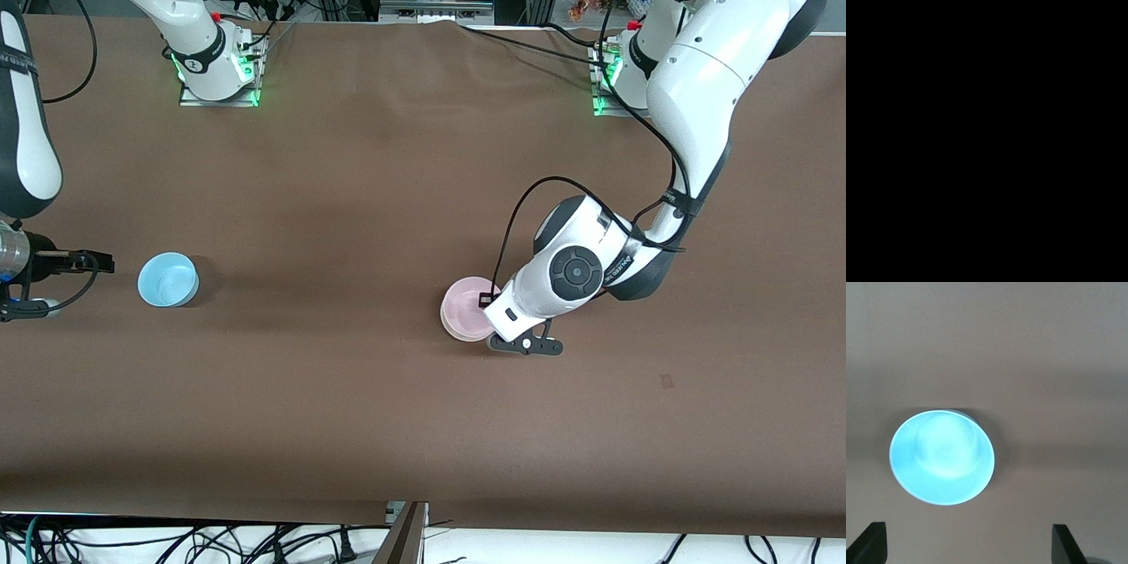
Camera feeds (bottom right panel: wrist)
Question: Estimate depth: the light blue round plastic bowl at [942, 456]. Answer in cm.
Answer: Somewhere near 36.8 cm.

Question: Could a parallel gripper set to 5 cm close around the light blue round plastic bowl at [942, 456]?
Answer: no

